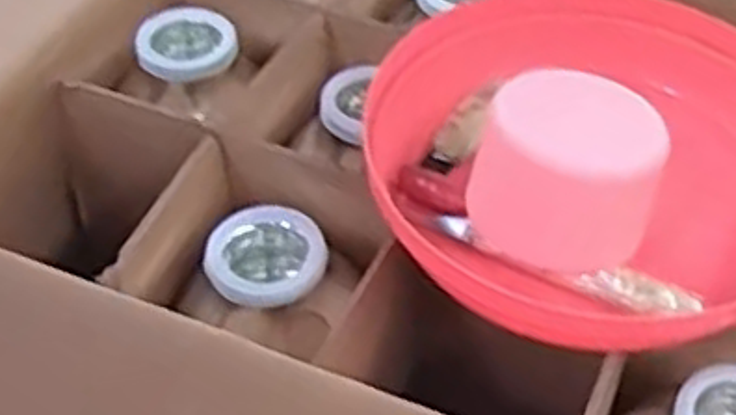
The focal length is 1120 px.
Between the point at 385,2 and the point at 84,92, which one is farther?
the point at 385,2

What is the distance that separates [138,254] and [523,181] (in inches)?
7.60

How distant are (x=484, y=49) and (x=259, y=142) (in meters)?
0.131

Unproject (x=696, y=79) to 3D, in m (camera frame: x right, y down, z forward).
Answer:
(0.172, -0.067, 0.584)

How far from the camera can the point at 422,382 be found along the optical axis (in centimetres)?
66.8

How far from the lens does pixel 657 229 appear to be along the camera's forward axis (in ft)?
1.853

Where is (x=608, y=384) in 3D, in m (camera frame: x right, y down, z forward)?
(0.108, 0.080, 0.504)

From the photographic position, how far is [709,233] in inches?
22.12

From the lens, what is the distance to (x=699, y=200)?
57.4 centimetres

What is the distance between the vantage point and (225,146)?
603 mm

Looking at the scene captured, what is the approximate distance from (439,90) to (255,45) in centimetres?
14.9

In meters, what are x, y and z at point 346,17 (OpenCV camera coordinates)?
(-0.013, -0.118, 0.697)

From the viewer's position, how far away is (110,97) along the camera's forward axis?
0.640m

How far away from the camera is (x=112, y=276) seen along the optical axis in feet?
1.782

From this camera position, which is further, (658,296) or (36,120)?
(36,120)

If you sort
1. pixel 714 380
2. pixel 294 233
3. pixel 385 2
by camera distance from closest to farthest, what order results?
1. pixel 714 380
2. pixel 294 233
3. pixel 385 2

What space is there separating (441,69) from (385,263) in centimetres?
11.1

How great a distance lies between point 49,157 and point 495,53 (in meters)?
0.264

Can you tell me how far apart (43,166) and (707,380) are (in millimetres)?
388

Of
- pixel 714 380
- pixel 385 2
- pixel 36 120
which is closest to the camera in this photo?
pixel 714 380

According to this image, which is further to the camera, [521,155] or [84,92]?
[84,92]

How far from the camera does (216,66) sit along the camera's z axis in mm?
654

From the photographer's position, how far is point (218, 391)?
1.696 ft
